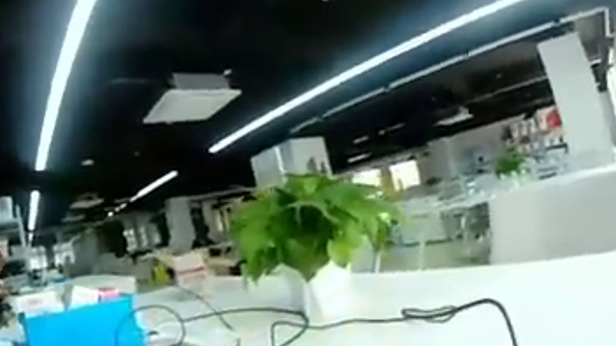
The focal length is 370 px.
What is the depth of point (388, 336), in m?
0.552
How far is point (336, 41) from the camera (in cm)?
345.1
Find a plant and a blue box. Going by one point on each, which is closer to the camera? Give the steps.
Plant: pixel (308, 223), depth ≈ 70.6 cm
Blue box: pixel (65, 339), depth ≈ 54.7 cm
Comparison: 54.7 < 70.6
Closer to the camera: blue box
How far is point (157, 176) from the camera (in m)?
5.653
